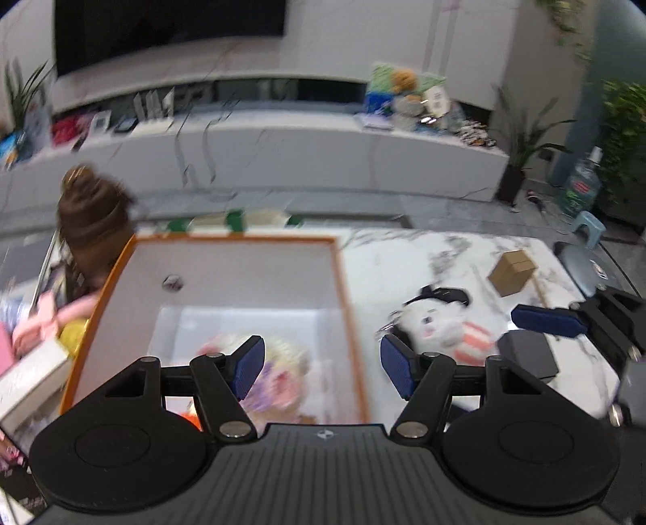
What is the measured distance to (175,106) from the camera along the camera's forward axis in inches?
45.13

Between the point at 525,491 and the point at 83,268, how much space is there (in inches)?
17.11

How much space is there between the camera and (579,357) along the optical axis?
1.096 feet

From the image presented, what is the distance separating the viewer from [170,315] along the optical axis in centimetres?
33.1

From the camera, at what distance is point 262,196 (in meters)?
1.283

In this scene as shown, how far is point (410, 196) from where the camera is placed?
1.410 m

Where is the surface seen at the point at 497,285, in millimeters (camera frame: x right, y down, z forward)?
(267, 23, 415)

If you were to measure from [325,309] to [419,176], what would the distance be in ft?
3.988

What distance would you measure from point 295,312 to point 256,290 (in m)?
0.057

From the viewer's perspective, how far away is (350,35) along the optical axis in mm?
1063

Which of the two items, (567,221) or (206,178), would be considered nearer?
(206,178)

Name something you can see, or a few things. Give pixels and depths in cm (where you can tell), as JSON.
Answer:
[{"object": "brown bottle", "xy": [94, 215], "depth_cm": 27.5}, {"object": "table", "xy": [408, 258], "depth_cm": 45.4}, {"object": "white carton", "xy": [30, 373]}, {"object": "orange-rimmed white box", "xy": [236, 241], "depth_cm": 27.7}, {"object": "black cap", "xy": [449, 295], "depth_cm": 38.4}, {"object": "small cardboard box", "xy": [513, 271], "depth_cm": 38.1}]

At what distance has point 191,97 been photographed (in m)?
1.150

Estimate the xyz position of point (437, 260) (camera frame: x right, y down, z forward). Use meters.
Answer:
(0.178, -0.016, 0.459)

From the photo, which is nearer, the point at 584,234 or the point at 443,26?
the point at 443,26

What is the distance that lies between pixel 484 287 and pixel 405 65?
4.192 ft

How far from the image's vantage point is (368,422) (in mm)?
170
